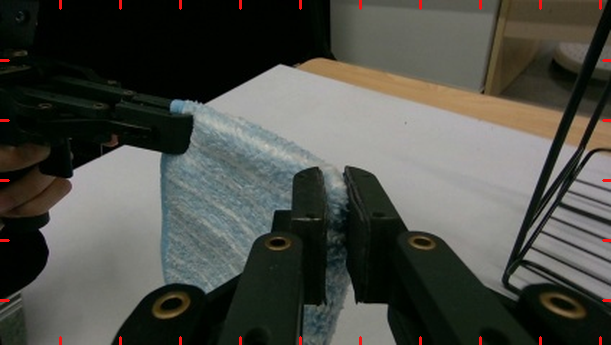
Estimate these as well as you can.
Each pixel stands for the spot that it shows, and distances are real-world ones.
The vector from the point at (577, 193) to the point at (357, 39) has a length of 1652mm.
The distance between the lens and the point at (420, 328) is 62mm.
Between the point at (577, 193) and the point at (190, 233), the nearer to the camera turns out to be the point at (190, 233).
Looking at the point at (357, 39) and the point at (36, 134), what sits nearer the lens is the point at (36, 134).
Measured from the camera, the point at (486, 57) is 1320mm away.
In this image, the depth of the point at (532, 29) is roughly 1172mm.
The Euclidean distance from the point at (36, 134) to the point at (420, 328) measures 188mm.
